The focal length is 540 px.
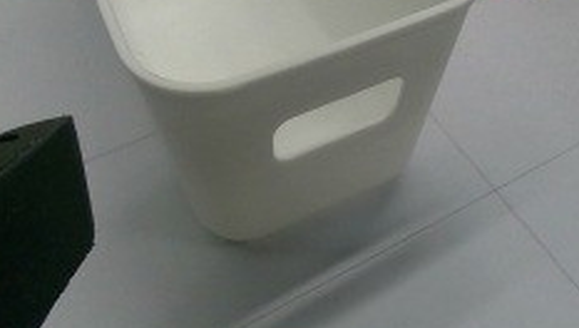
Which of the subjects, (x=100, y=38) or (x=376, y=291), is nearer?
(x=376, y=291)

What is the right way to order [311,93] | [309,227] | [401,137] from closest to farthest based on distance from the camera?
[311,93] → [401,137] → [309,227]

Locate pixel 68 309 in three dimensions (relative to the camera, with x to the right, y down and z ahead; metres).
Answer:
(-0.076, 0.051, 0.190)

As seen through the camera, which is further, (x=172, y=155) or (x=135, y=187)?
(x=135, y=187)

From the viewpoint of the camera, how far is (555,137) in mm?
223

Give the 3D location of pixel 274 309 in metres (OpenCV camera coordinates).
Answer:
(-0.005, 0.050, 0.186)

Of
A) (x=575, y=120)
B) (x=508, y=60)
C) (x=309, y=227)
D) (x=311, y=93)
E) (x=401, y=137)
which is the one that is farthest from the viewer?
(x=508, y=60)

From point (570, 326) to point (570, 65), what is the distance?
0.126 metres

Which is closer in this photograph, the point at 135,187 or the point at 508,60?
the point at 135,187

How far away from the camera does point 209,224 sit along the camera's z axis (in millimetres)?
187

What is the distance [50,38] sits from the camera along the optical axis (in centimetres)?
26.5

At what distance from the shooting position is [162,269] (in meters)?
0.196

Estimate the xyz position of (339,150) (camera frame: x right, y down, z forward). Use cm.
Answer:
(1.6, -0.4, 16.6)

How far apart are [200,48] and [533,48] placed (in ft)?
0.514

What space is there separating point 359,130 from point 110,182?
4.30 inches

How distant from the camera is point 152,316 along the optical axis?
0.612 feet

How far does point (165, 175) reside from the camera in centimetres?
21.9

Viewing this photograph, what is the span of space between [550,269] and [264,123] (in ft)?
0.411

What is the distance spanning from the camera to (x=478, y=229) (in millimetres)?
200

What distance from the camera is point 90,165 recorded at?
0.731ft

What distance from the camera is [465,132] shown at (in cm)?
22.5

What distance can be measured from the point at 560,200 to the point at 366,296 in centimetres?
8.8

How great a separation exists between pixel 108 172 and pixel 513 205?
161 mm
